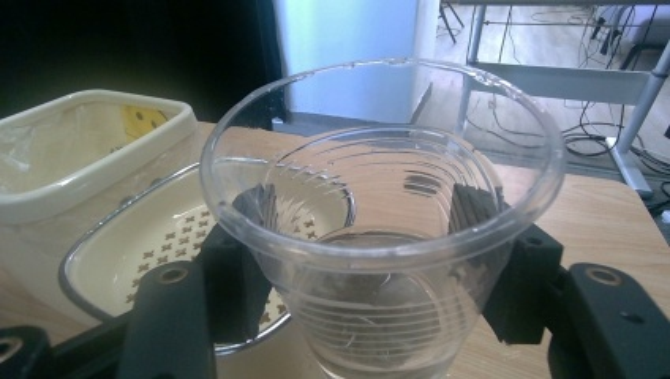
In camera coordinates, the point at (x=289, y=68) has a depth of 195 centimeters.
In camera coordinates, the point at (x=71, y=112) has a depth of 34 centimeters.
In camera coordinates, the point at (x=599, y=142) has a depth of 178 centimeters.
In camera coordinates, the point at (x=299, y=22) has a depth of 179 centimeters.
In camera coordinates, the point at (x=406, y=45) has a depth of 166 centimeters.
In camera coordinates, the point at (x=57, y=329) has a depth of 30 centimeters.
